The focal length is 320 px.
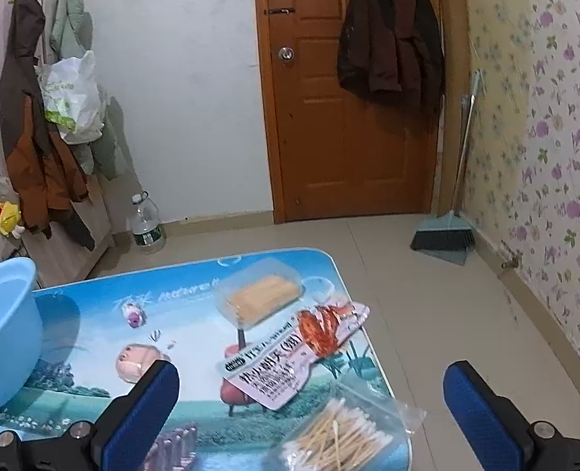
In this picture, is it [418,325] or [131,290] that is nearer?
[131,290]

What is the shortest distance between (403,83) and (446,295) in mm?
942

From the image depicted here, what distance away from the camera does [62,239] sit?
1.213 m

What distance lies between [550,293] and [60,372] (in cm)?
136.6

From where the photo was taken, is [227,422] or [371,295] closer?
[227,422]

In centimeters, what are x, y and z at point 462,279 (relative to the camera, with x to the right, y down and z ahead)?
(75.1, 18.0, 121.6)

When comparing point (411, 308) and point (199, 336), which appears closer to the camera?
point (199, 336)

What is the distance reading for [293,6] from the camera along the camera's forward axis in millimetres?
1228

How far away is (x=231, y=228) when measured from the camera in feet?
5.851

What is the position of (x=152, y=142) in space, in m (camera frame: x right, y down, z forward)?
(-0.737, -0.512, 1.532)

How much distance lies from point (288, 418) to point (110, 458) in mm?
204

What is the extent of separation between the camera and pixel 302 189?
1.700m

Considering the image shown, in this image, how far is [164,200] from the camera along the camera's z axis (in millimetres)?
1702

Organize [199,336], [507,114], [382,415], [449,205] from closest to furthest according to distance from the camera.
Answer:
[382,415]
[199,336]
[507,114]
[449,205]

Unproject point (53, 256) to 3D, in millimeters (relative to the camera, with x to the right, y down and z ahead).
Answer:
(-1089, 59, 1144)

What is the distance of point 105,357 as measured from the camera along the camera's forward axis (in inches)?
11.76

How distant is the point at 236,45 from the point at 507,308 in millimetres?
1689

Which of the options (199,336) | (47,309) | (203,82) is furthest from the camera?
(203,82)

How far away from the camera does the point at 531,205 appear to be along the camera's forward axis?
3.171ft

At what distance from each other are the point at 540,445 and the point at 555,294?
3.930 ft

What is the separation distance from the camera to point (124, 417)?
0.068 m

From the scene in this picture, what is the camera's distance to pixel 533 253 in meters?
0.964

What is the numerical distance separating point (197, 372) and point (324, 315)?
143 mm
